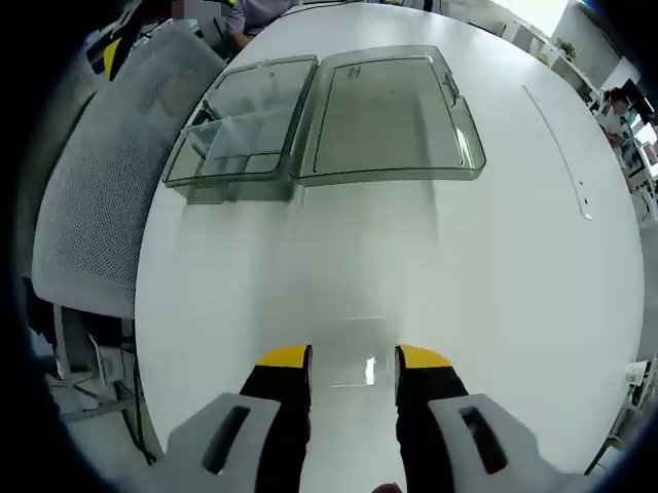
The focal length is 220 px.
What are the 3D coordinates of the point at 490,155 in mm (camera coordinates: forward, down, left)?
(181, -102, -159)

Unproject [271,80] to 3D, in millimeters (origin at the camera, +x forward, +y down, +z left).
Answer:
(185, -197, 85)

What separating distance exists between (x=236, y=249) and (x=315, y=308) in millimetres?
81

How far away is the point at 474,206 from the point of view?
0.550 ft

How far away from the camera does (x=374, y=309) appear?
0.496 ft

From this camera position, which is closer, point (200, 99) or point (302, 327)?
point (302, 327)

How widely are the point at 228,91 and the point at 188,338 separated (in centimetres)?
27.2

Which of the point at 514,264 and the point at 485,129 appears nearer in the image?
the point at 514,264

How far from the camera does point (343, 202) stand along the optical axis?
0.556 feet

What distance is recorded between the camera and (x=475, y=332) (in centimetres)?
14.4

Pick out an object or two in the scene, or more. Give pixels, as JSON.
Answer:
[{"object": "grey mesh chair", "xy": [98, 205]}, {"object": "faint clear divider", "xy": [362, 354]}]

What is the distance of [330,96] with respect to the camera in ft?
0.50

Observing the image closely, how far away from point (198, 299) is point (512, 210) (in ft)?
1.00

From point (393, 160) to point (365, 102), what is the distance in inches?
2.70

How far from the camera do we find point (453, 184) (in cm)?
17.2

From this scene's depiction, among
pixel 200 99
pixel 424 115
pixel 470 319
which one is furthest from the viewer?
pixel 200 99

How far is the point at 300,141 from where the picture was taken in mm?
135

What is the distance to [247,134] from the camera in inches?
7.40
